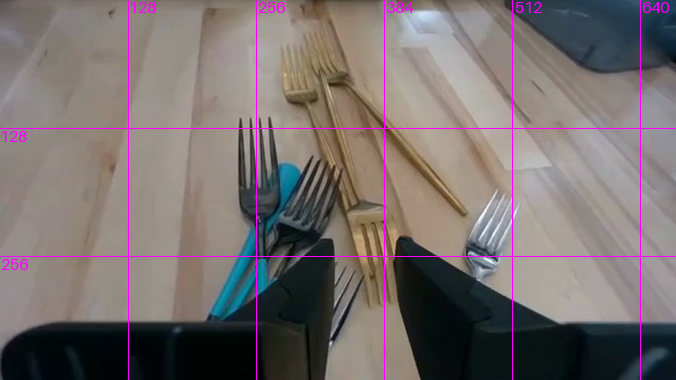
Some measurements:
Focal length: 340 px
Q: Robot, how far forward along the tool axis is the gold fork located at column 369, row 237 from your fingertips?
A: 7.7 centimetres from the fingertips.
